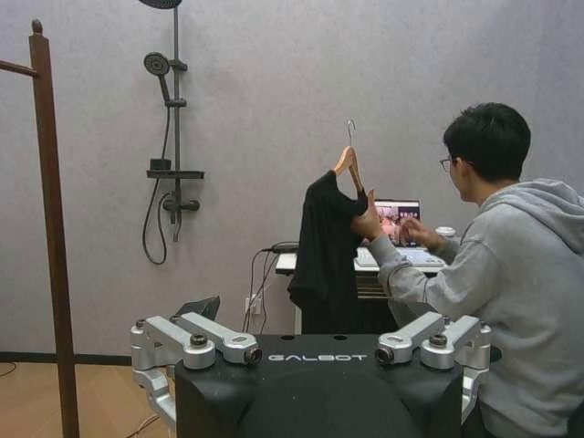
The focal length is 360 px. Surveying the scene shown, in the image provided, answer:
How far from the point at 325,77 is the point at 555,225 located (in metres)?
1.36

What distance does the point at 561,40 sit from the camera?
1631mm

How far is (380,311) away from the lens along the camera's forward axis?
1703 millimetres

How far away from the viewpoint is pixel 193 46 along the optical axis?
1.86 meters

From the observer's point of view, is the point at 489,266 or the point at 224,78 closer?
the point at 489,266

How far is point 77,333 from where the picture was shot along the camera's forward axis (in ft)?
6.75

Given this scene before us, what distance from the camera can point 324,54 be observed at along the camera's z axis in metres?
1.83

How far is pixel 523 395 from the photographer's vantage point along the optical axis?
819 millimetres

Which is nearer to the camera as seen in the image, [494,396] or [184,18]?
[494,396]

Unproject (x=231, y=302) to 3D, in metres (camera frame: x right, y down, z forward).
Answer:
(-0.319, 0.451, 2.003)

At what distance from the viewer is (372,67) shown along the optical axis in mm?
1823

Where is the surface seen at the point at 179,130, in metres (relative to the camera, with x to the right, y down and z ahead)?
(-0.569, -0.479, 1.863)

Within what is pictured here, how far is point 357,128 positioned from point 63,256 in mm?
1404

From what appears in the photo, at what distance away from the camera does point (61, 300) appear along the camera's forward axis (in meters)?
1.16

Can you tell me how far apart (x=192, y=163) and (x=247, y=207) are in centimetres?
37.7

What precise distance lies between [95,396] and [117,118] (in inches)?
56.97

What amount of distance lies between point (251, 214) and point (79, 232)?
38.60 inches

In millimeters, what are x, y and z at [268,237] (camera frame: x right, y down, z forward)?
(-107, 86, 1951)

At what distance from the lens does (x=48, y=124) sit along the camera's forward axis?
109.0cm

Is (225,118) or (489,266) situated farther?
(225,118)

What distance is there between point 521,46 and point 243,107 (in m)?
1.43
